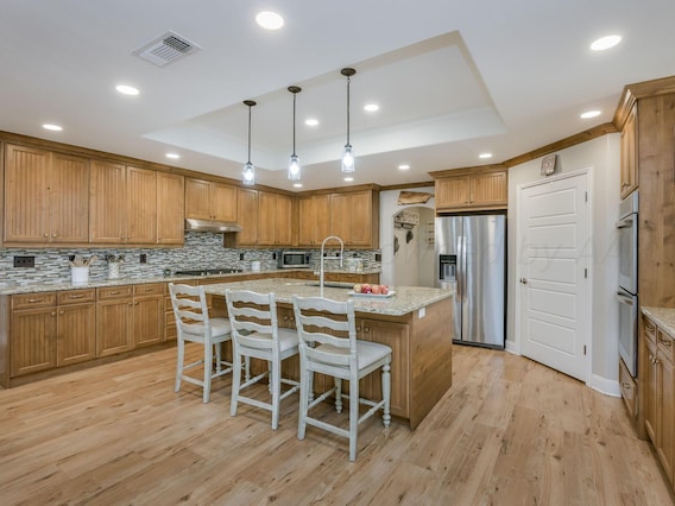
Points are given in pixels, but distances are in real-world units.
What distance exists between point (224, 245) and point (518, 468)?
16.9 feet

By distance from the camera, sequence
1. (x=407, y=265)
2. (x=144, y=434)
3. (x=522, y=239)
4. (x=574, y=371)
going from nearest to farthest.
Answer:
(x=144, y=434), (x=574, y=371), (x=522, y=239), (x=407, y=265)

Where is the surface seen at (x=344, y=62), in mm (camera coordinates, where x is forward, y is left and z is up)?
(2173, -41, 1146)

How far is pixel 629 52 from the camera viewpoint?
2017 millimetres

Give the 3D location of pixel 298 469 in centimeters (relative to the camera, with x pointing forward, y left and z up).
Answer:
(215, 23, -129)

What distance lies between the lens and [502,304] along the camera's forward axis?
459cm

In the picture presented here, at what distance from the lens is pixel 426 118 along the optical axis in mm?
3792

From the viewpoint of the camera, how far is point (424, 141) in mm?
3849

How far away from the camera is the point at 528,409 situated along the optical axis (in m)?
2.92

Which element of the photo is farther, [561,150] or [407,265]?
[407,265]

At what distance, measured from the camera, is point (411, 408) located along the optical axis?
2.59 metres

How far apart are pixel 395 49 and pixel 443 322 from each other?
85.8 inches

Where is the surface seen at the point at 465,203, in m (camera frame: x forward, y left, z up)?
(4.95, -1.76, 0.68)

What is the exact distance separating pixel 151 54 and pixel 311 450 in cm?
261

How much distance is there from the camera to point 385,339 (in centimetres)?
268

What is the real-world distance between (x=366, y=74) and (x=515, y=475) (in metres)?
2.88

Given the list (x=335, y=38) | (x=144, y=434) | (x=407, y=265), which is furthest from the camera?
(x=407, y=265)

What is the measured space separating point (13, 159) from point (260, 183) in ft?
10.3

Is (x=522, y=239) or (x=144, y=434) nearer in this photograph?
(x=144, y=434)

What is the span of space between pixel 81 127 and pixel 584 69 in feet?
13.4

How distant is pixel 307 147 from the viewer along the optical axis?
4.78 meters

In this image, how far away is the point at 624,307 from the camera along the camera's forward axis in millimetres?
2758

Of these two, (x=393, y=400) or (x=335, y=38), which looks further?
(x=393, y=400)
